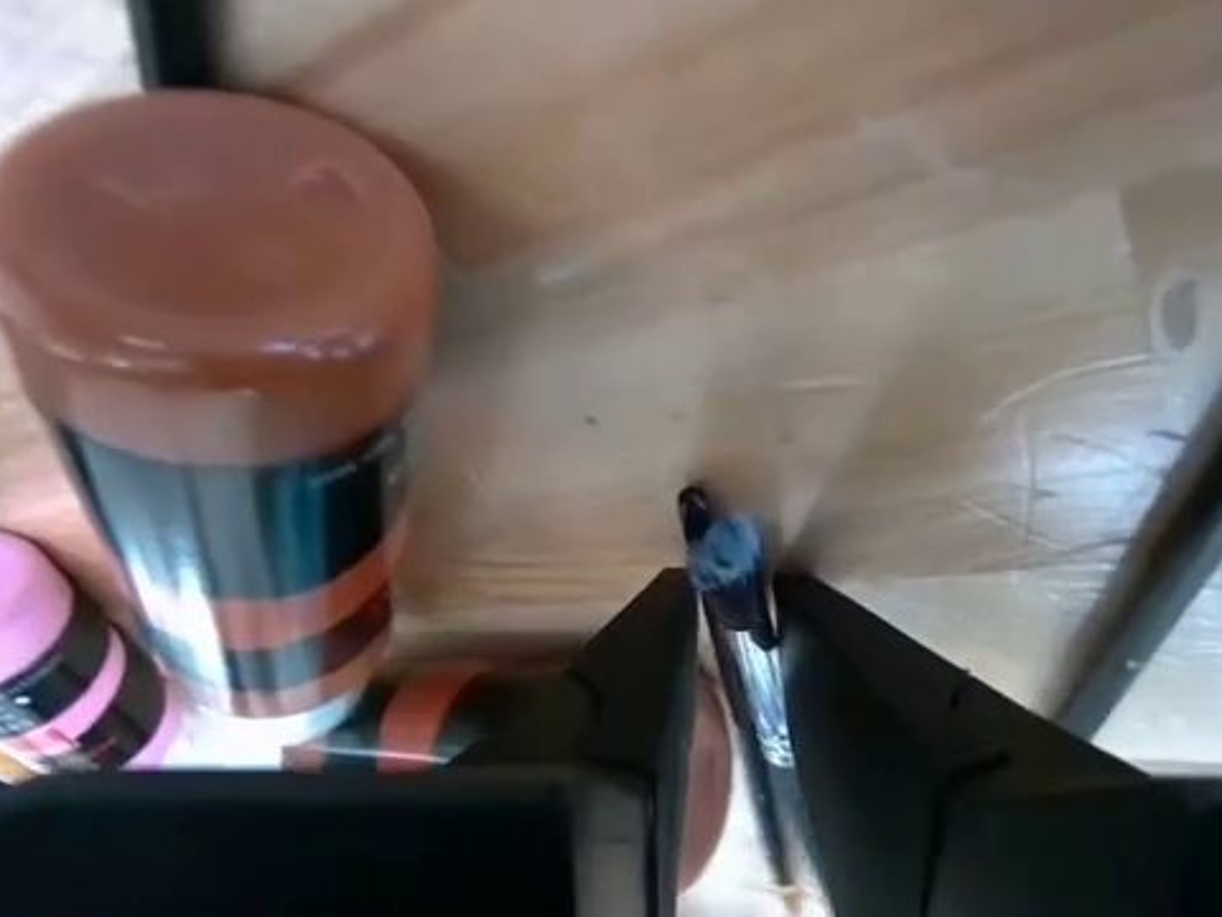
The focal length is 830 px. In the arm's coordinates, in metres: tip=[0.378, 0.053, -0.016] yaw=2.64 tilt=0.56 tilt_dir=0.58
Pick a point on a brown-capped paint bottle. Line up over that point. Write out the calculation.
Brown-capped paint bottle: at (230, 383)
Spot straight below the gripper: (742, 603)
Error right in the image ~ -0.036 m
Error up in the image ~ 0.053 m
Image right, in the arm's axes = (cos(yaw), sin(yaw)) = (cos(2.64), sin(2.64)) = (-0.877, 0.481)
Image up, in the arm's axes = (-sin(yaw), cos(yaw)) = (-0.481, -0.877)
Move = error right * image right + error up * image up = -0.036 * (-0.877, 0.481) + 0.053 * (-0.481, -0.877) = (0.006, -0.064) m
New position = tip + move = (0.378, 0.053) + (0.006, -0.064) = (0.384, -0.011) m
Length of the move = sqrt(0.006**2 + (-0.064)**2) = 0.064 m
Already lined up (within 0.02 m)? 0.064 >= 0.02, so no
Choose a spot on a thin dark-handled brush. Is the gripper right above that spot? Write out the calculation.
Thin dark-handled brush: at (734, 592)
Spot straight below the gripper: (742, 603)
Error right in the image ~ -0.001 m
Error up in the image ~ 0.005 m
Image right, in the arm's axes = (cos(yaw), sin(yaw)) = (cos(2.64), sin(2.64)) = (-0.877, 0.481)
Image up, in the arm's axes = (-sin(yaw), cos(yaw)) = (-0.481, -0.877)
Move = error right * image right + error up * image up = -0.001 * (-0.877, 0.481) + 0.005 * (-0.481, -0.877) = (-0.002, -0.005) m
New position = tip + move = (0.378, 0.053) + (-0.002, -0.005) = (0.376, 0.048) m
Length of the move = sqrt((-0.002)**2 + (-0.005)**2) = 0.005 m
Lined up (within 0.02 m)? 0.005 < 0.02, so yes
